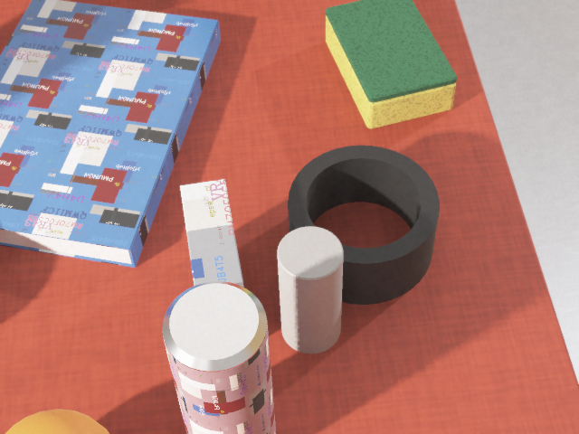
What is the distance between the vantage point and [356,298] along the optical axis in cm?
64.4

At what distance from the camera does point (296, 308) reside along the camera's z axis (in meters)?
0.588

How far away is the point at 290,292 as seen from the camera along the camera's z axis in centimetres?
57.7

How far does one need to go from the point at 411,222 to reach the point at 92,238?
22.1 cm

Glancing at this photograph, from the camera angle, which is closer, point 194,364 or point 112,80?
point 194,364

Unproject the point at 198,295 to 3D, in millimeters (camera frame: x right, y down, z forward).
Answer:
(-47, 40, 497)

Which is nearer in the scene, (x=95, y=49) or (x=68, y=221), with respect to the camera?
(x=68, y=221)

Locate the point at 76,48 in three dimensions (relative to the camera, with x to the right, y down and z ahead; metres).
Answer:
(-0.171, -0.135, 0.779)

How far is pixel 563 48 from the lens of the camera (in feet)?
6.950

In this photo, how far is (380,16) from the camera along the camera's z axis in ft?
2.537

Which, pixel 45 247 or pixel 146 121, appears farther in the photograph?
pixel 146 121

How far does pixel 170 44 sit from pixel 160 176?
135mm

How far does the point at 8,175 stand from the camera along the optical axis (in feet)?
2.291

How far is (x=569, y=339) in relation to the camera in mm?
1674

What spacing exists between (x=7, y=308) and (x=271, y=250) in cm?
18.3

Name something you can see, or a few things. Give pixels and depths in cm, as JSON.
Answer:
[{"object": "book", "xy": [94, 124], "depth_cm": 72.7}, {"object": "sponge", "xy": [389, 61], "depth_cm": 74.2}]

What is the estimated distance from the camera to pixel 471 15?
2.190m

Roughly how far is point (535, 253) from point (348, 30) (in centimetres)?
23.1
